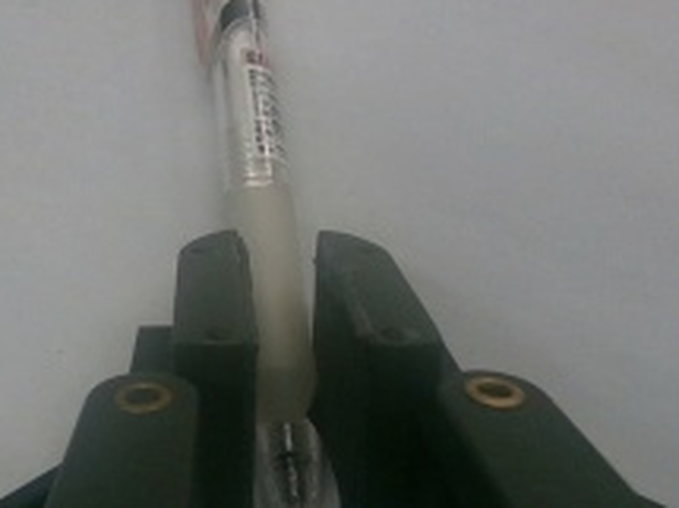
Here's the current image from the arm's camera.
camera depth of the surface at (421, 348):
79 mm
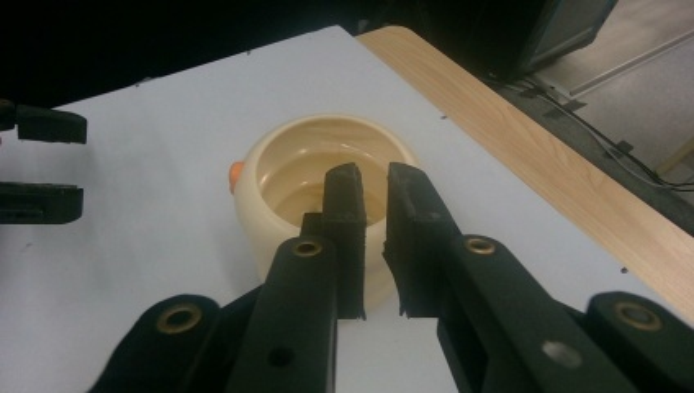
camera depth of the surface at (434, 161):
326 mm
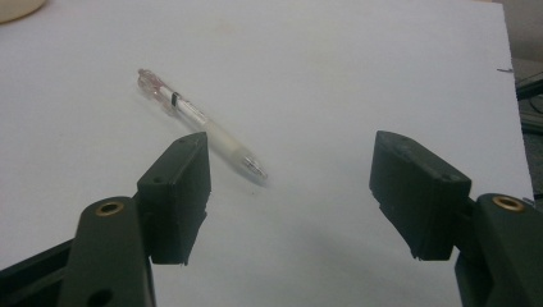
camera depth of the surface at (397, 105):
196 mm
